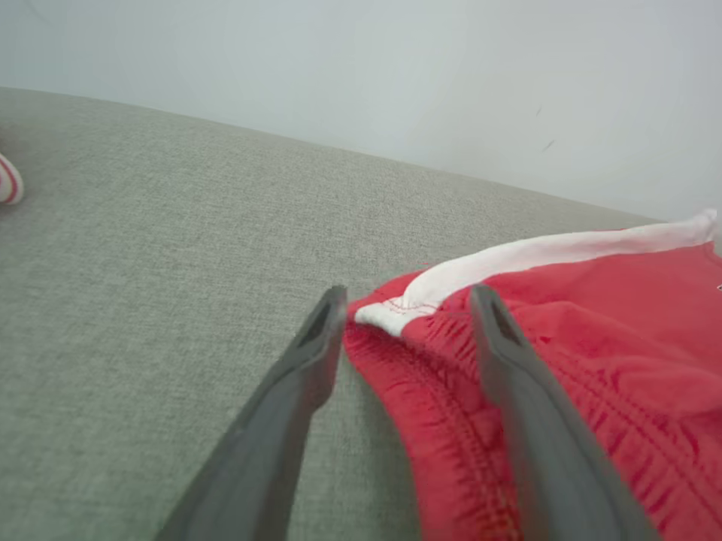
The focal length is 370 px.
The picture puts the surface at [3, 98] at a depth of 27.9 cm.
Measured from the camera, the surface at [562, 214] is 29.9 cm away.
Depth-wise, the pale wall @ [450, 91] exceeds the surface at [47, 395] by 33.4 cm.
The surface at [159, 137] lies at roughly 26.0 cm from the camera.
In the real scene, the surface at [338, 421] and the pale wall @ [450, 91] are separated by 44.2 cm, point to point.
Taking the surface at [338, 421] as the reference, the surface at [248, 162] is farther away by 13.0 cm.
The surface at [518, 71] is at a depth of 43.2 cm.
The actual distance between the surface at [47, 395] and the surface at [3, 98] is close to 27.8 cm.
